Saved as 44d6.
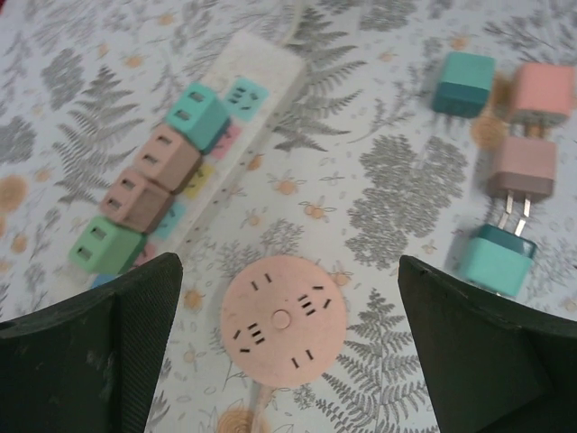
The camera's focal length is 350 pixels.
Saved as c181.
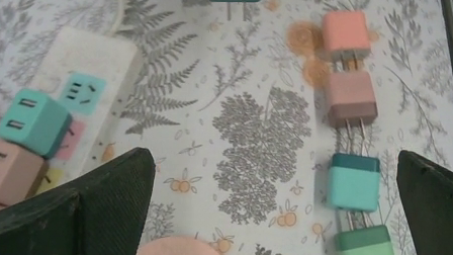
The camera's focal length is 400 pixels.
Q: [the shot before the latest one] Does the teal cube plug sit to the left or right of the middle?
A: right
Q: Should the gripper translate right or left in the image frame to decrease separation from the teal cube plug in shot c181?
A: left
